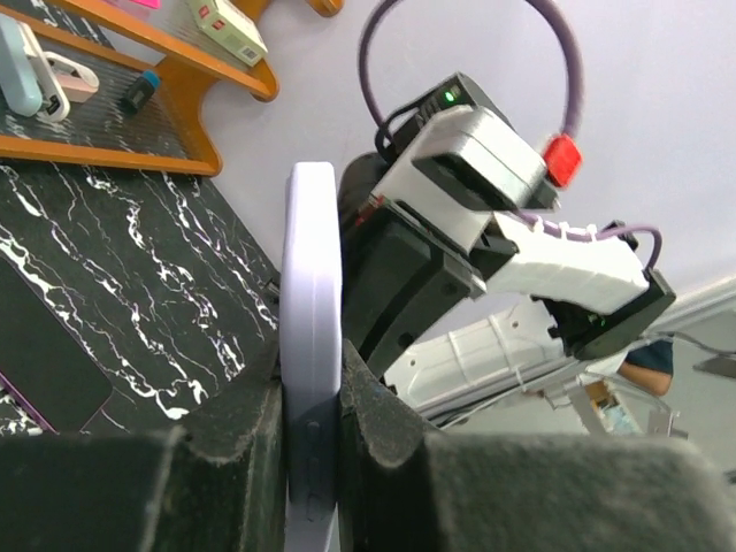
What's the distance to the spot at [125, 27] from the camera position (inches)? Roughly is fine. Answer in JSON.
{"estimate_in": 16}
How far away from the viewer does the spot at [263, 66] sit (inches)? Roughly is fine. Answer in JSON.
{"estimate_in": 27}
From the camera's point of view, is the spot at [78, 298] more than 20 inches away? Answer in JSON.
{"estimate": false}
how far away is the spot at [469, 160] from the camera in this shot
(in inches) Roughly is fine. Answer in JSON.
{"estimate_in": 8}
